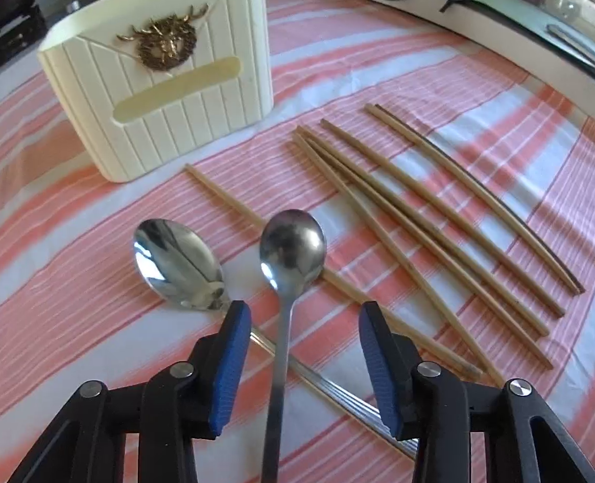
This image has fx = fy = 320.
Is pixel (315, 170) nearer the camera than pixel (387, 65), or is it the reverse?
pixel (315, 170)
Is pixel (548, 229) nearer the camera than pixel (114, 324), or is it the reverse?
pixel (114, 324)
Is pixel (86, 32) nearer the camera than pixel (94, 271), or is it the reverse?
pixel (86, 32)
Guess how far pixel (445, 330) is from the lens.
15.5 cm
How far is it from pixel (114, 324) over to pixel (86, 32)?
17.2 cm
